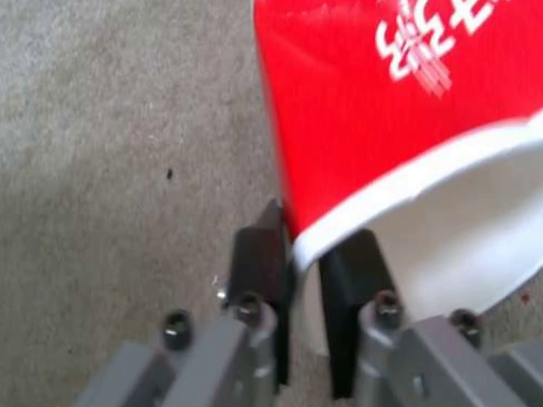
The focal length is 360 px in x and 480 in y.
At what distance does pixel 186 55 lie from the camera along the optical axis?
0.27 metres

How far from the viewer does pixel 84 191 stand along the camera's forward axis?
9.21 inches

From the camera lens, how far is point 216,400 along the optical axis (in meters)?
0.07

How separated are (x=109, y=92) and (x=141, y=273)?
4.84 inches

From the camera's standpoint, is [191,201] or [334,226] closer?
[334,226]

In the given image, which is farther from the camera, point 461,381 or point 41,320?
point 41,320

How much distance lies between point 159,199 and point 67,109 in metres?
0.11

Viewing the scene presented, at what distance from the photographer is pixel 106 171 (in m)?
0.24

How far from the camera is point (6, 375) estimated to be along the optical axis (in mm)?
192

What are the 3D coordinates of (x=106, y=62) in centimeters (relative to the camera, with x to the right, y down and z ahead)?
(-13.1, -8.3, 28.2)

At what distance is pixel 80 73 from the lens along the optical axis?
282 millimetres

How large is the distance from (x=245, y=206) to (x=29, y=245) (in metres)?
0.14

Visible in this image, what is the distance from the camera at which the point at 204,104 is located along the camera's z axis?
246mm

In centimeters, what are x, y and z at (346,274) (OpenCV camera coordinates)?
(2.1, 1.5, 9.8)

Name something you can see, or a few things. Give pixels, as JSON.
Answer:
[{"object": "red-and-white cup", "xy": [429, 88]}]

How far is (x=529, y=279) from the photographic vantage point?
0.531 ft

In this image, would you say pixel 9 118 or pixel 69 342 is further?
pixel 9 118

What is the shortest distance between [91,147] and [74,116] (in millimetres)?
32
